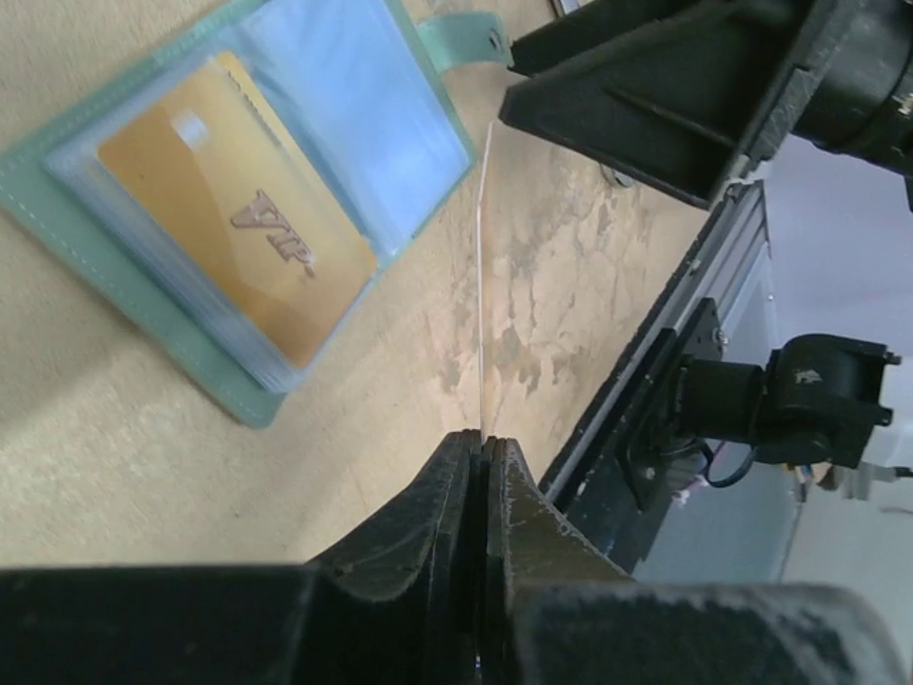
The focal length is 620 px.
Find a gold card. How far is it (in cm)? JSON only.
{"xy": [206, 159], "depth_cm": 17.5}
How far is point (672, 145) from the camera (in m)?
0.213
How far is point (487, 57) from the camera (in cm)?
29.4
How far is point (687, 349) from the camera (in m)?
0.512
